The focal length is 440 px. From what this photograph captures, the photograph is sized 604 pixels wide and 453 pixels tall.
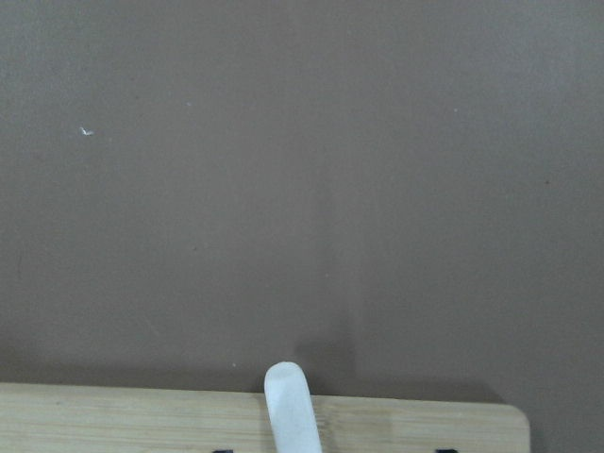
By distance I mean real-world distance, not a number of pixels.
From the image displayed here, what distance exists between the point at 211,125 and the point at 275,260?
2.91 inches

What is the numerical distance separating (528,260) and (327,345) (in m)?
0.098

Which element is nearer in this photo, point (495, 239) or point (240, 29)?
point (495, 239)

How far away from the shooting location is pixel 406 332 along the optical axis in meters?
0.195

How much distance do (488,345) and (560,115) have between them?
4.49 inches

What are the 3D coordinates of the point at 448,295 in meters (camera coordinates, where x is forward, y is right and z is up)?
(0.197, 0.066, -0.030)

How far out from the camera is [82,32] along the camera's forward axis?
0.226 meters

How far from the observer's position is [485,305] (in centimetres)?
19.6

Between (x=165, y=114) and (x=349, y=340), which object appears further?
(x=165, y=114)

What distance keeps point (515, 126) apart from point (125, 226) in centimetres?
19.1

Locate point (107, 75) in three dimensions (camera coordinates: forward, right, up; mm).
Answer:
(221, -99, 78)

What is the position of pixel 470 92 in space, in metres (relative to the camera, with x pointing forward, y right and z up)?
(0.212, 0.081, 0.066)

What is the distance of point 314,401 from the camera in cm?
18.0

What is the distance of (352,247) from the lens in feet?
0.664

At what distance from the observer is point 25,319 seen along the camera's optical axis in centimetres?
20.3

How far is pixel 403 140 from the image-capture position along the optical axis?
20.9 cm

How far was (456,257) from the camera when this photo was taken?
200 millimetres

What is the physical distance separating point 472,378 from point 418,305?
0.038 m

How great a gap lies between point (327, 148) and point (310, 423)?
0.397 ft

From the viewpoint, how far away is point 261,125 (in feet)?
0.701
